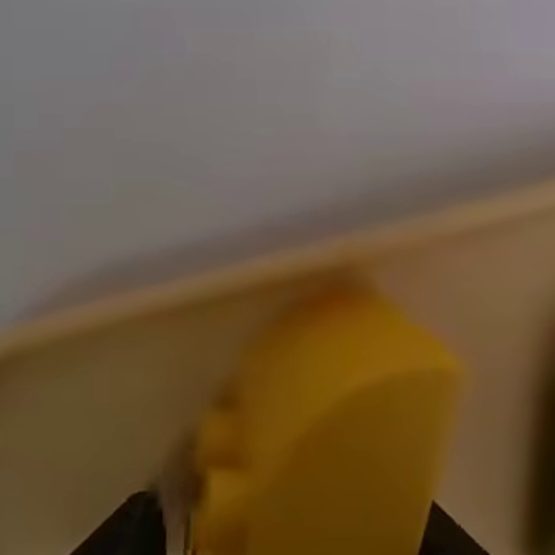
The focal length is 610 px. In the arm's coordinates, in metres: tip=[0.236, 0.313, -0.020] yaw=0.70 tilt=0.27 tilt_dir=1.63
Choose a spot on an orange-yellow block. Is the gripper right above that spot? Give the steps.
Orange-yellow block: at (340, 501)
Going straight down, the gripper lands at: (277, 526)
Error right in the picture ≈ 0.004 m
Error up in the picture ≈ 0.017 m
Picture right, in the arm's axes = (cos(yaw), sin(yaw)) = (cos(0.70), sin(0.70)) = (0.765, 0.644)
Picture up, in the arm's axes = (-sin(yaw), cos(yaw)) = (-0.644, 0.765)
Move = error right × picture right + error up × picture up = 0.004 × (0.765, 0.644) + 0.017 × (-0.644, 0.765) = (-0.008, 0.016) m
Goal = tip + move = (0.236, 0.313) + (-0.008, 0.016) = (0.228, 0.329) m
Distance to move = √((-0.008)² + 0.016²) = 0.018 m
Lined up (within 0.02 m)? 0.018 < 0.02, so yes
